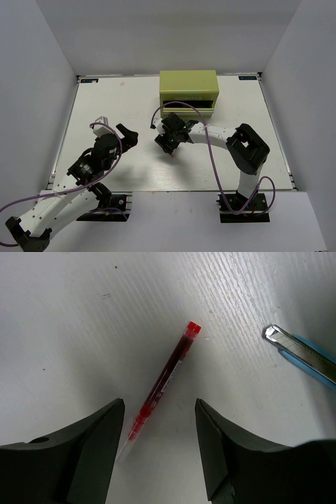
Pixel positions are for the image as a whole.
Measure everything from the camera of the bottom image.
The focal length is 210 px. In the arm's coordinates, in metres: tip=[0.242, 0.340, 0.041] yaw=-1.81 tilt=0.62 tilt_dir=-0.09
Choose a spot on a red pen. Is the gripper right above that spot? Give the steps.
Red pen: pixel (162, 379)
Going straight down, the gripper lands at: (162, 395)
Gap right in the picture: about 0.000 m
Gap up in the picture: about 0.012 m
Picture right, in the arm's axes = (cos(yaw), sin(yaw)) = (cos(-1.81), sin(-1.81)) = (-0.237, -0.972)
Picture up, in the arm's axes = (-sin(yaw), cos(yaw)) = (0.972, -0.237)
Move = gap right * picture right + gap up * picture up = 0.000 * (-0.237, -0.972) + 0.012 * (0.972, -0.237) = (0.012, -0.003) m
Goal = tip + move = (0.242, 0.340) + (0.012, -0.003) = (0.254, 0.337) m
Length of the move = sqrt(0.012^2 + (-0.003)^2) = 0.012 m
Lined up (within 0.02 m)? 0.012 < 0.02, so yes
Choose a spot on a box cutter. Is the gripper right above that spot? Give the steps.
Box cutter: pixel (307, 355)
Going straight down, the gripper lands at: (162, 395)
Gap right in the picture: about 0.106 m
Gap up in the picture: about 0.035 m
Picture right, in the arm's axes = (cos(yaw), sin(yaw)) = (cos(-1.81), sin(-1.81)) = (-0.237, -0.972)
Picture up, in the arm's axes = (-sin(yaw), cos(yaw)) = (0.972, -0.237)
Move = gap right * picture right + gap up * picture up = 0.106 * (-0.237, -0.972) + 0.035 * (0.972, -0.237) = (0.009, -0.111) m
Goal = tip + move = (0.242, 0.340) + (0.009, -0.111) = (0.251, 0.229) m
Length of the move = sqrt(0.009^2 + (-0.111)^2) = 0.111 m
Lined up (within 0.02 m)? 0.111 >= 0.02, so no
